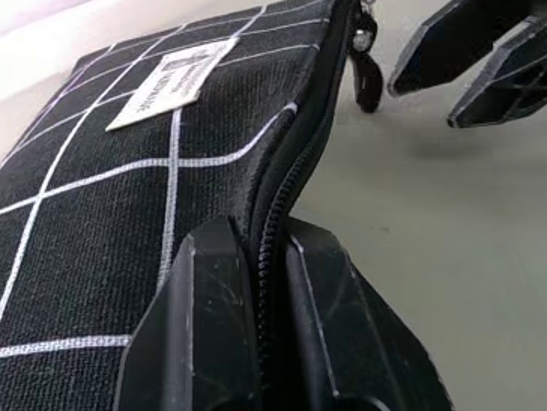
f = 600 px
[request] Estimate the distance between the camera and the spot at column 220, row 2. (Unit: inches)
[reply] 14.0in or so.
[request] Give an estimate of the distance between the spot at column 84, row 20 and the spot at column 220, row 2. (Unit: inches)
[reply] Approximately 3.3in.
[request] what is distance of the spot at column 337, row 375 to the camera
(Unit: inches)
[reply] The depth is 2.4in.
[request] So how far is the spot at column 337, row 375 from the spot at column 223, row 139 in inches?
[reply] roughly 3.1in
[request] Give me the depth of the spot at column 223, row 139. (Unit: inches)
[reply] Approximately 5.2in.
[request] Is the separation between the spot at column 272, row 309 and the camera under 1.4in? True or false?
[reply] False.
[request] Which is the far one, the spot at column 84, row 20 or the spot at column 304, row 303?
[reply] That's the spot at column 84, row 20.
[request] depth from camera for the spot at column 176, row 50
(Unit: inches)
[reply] The spot at column 176, row 50 sits about 8.0in away.
